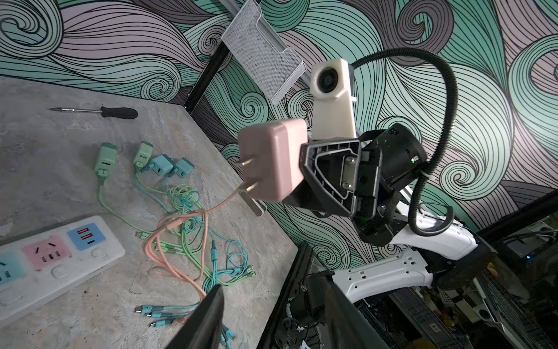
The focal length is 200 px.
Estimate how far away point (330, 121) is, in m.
0.203
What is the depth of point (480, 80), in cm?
53.6
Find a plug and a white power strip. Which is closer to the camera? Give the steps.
Plug: at (144, 151), depth ≈ 45.6 cm
White power strip: at (47, 262), depth ≈ 24.8 cm
Compare the depths: 24.8 < 45.6
Closer to the camera: white power strip
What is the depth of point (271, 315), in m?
0.478
